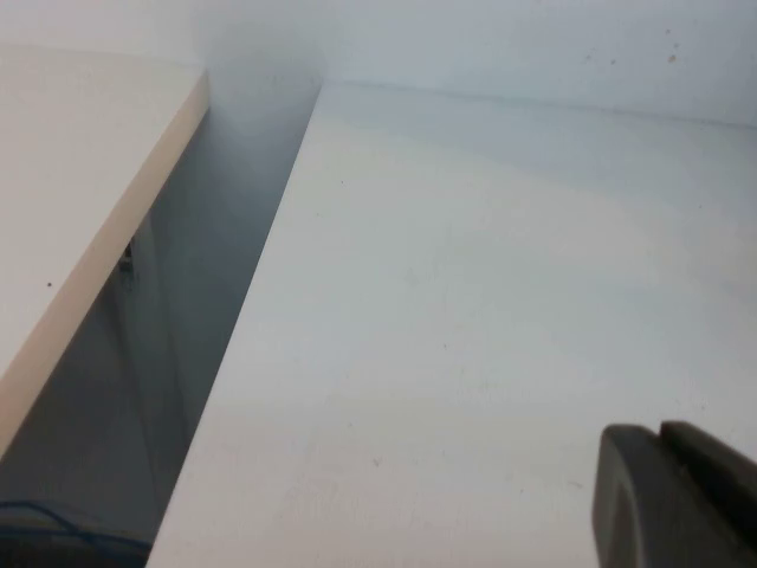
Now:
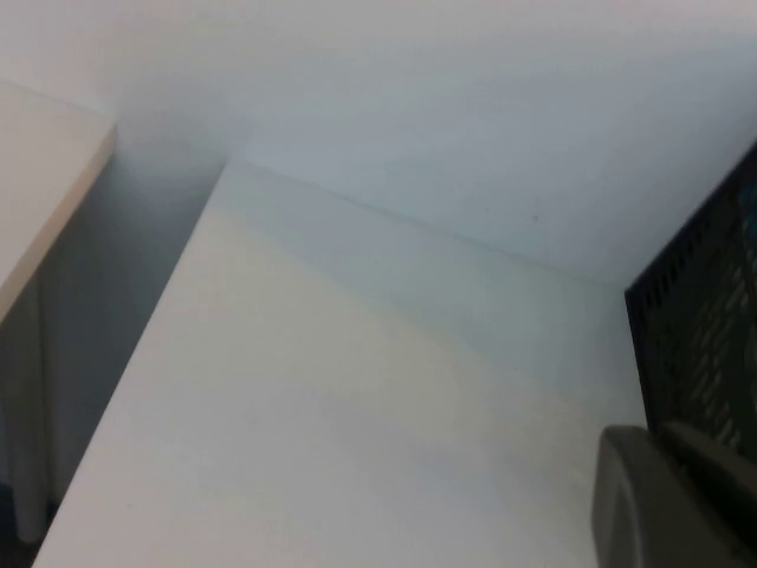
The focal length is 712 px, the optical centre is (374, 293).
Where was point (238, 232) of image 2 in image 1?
[348, 136]
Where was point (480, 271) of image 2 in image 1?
[622, 135]
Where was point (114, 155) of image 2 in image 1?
[209, 109]
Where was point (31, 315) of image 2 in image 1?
[155, 317]
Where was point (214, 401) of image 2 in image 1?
[362, 271]
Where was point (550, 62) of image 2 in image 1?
out of view
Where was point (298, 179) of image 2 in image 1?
[399, 86]
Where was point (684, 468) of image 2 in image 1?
on the gripper
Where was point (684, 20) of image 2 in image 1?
out of view
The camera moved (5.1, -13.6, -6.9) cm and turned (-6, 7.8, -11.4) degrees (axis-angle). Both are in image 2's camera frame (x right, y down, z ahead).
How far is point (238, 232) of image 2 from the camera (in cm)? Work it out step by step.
Same point in image 1: (348, 136)
Lens distortion: small
With the camera's turn undone = (348, 136) rotated by (6, -7.8, 11.4) degrees = (289, 42)
Disparity in y = 42 - 232 = -190 px
Pixels from centre = 42 - 293 = -251 px
Depth = (focal length * move down - pixels from centre * move ahead) / disparity = (712 * (-13.6) - (-251) * (-6.9)) / (-190) = (-9683.2 - 1731.9) / (-190) = -11415.1 / (-190) = 60.1 cm
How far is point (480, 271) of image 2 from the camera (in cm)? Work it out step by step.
Same point in image 1: (622, 135)
Lens distortion: small
With the camera's turn undone = (622, 135) rotated by (6, -7.8, 11.4) degrees = (556, 106)
Disparity in y = 106 - 271 = -165 px
Pixels from centre = 106 - 293 = -187 px
Depth = (focal length * move down - pixels from centre * move ahead) / disparity = (712 * (-13.6) - (-187) * (-6.9)) / (-165) = (-9683.2 - 1290.3) / (-165) = -10973.5 / (-165) = 66.5 cm
